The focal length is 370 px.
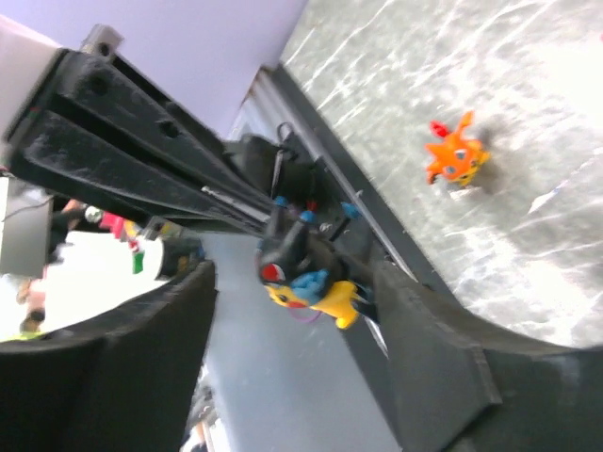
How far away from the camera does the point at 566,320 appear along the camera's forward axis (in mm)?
289

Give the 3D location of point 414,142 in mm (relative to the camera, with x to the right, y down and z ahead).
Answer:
(120, -93, 420)

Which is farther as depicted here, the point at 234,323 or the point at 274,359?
the point at 234,323

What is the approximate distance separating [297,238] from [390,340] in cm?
5.1

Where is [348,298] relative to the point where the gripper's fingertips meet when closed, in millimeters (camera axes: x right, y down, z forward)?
(22, 13, 9)

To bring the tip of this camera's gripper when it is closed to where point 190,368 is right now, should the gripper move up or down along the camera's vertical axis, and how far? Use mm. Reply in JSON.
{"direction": "down", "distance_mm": 27}

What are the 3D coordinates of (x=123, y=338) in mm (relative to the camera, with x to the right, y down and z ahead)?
(-38, 23, 75)

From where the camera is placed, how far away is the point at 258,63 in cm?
69.8

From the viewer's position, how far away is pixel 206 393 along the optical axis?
731mm

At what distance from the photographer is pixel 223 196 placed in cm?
18.5

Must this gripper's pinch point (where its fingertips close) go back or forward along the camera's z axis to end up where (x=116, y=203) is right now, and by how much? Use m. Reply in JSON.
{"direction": "forward", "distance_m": 0.048}

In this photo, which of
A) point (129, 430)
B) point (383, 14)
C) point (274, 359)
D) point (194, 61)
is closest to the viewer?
point (129, 430)

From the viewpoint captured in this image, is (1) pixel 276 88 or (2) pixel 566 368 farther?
(1) pixel 276 88

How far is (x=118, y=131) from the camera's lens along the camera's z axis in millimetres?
165

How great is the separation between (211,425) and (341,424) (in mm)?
380

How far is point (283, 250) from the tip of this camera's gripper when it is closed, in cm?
1.0

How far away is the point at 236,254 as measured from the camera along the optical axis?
2.324 ft

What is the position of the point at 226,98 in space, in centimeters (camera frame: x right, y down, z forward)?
(-16.1, -24.7, 72.5)

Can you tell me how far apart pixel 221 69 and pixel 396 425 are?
630 mm

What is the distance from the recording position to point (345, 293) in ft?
0.511

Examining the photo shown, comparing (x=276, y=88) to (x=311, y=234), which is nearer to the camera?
(x=311, y=234)

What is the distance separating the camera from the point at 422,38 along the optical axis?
425 mm

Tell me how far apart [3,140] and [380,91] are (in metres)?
0.404

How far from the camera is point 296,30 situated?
0.634 m

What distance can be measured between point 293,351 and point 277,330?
50 mm

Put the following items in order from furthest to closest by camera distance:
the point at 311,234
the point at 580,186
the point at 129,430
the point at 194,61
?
the point at 194,61 > the point at 580,186 > the point at 311,234 > the point at 129,430

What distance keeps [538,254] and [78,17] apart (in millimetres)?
666
